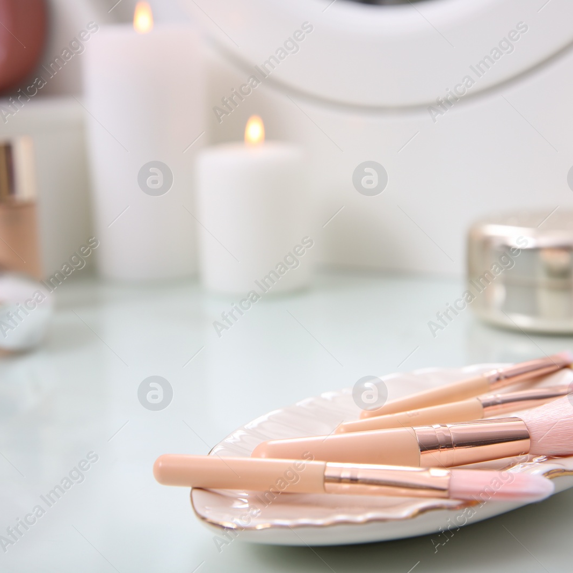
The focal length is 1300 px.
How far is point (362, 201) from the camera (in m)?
0.780
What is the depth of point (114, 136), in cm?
76.6
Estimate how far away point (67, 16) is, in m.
0.844
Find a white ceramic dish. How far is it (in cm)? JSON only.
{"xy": [366, 508], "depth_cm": 42.7}
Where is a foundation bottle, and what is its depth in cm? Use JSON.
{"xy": [11, 205], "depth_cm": 75.0}
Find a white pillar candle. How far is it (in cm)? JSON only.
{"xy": [254, 216], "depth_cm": 72.8}
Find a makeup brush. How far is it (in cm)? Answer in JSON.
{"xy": [346, 478], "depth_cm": 42.2}
